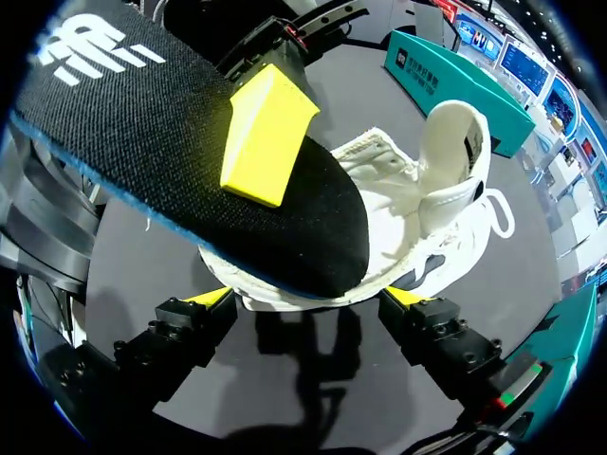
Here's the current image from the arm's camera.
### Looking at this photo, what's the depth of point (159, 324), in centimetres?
5.5 centimetres.

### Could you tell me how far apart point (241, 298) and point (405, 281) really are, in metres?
0.146 metres.

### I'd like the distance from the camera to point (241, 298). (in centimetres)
17.7 centimetres.

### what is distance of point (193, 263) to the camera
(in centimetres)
19.0 centimetres.

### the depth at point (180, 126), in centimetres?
4.2 centimetres.

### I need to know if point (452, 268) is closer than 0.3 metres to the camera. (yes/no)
Yes.

